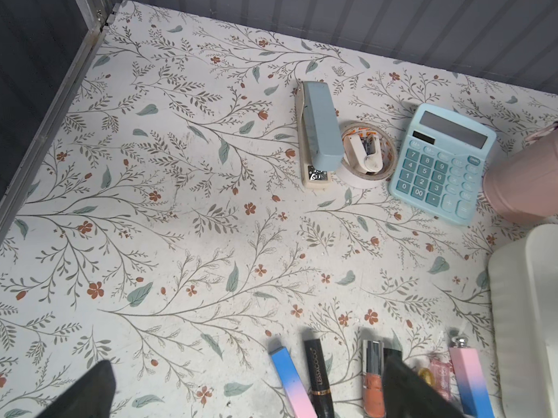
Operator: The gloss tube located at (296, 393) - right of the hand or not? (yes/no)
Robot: Yes.
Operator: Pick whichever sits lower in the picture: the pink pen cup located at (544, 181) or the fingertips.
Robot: The fingertips.
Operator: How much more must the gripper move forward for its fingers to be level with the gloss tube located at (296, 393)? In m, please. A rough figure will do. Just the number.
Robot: 0.11
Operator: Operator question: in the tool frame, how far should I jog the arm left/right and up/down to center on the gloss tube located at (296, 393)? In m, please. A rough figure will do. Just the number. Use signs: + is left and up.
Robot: [-0.05, -0.19]
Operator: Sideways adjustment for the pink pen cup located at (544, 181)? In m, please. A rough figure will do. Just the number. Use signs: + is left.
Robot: -0.37
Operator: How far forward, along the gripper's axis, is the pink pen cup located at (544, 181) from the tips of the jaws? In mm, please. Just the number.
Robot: 254
